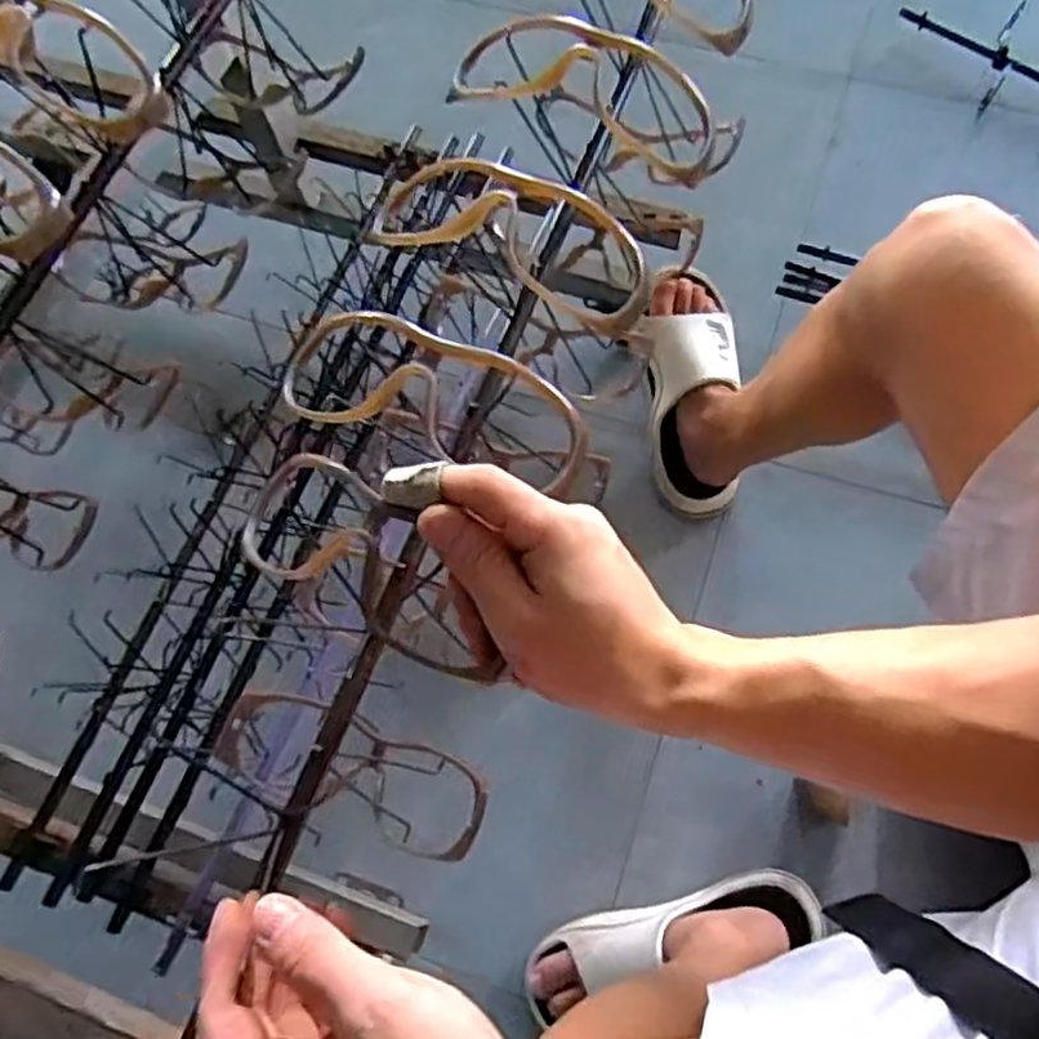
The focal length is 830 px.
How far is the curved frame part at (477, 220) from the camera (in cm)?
37.3
